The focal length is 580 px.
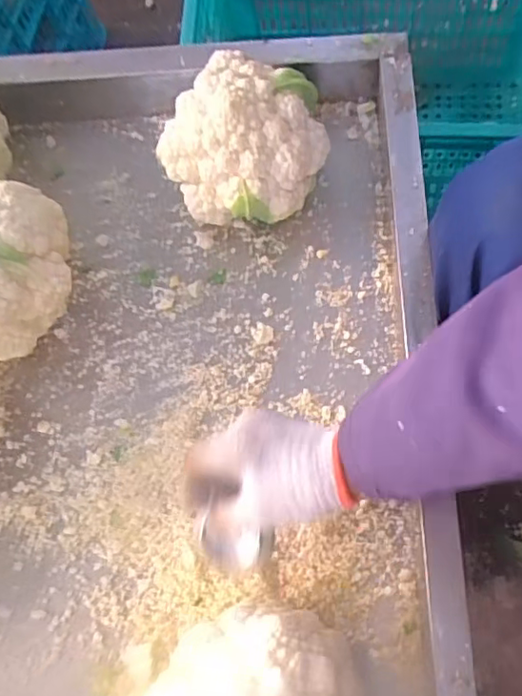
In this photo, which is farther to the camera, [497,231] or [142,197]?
[142,197]

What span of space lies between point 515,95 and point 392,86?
0.55 meters

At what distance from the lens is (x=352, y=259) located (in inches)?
23.50

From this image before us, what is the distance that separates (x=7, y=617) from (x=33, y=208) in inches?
14.12

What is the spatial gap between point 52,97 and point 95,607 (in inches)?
19.72

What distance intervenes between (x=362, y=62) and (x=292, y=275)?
8.78 inches

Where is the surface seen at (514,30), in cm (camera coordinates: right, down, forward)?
(41.4, -51.0, 95.0)

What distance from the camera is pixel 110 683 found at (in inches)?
19.28

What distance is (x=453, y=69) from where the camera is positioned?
1.03 metres

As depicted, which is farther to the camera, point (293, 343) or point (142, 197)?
point (142, 197)

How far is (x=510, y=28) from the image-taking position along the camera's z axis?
0.95m

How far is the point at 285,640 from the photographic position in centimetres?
37.8

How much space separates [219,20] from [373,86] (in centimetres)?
36.8

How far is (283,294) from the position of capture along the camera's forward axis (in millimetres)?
597

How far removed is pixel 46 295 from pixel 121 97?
0.24 meters

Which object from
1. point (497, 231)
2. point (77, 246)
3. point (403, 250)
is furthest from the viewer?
point (77, 246)

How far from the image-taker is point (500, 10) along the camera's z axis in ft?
3.13

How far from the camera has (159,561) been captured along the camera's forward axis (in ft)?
1.70

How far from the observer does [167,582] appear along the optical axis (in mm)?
508

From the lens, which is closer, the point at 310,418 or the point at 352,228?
the point at 310,418

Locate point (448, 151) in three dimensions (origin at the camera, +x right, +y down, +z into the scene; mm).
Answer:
(237, -244, 731)

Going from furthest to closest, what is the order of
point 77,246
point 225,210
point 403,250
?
point 77,246 > point 225,210 > point 403,250

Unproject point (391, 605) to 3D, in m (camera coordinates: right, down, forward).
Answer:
(0.113, 0.223, 0.472)
